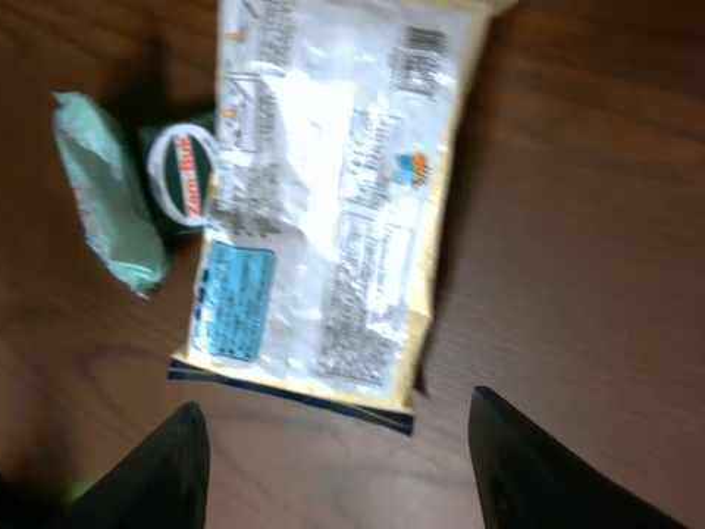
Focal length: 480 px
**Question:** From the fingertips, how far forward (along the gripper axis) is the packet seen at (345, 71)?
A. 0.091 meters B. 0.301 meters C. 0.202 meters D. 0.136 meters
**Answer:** D.

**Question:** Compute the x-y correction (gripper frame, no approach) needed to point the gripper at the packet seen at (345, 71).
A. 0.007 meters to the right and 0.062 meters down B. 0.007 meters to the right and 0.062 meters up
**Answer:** B.

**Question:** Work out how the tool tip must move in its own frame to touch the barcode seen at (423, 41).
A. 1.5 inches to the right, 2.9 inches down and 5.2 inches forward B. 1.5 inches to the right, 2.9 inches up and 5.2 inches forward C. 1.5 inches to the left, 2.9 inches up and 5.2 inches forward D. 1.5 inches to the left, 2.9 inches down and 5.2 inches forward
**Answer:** B.

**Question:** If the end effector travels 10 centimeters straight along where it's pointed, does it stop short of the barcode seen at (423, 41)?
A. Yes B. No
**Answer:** A.

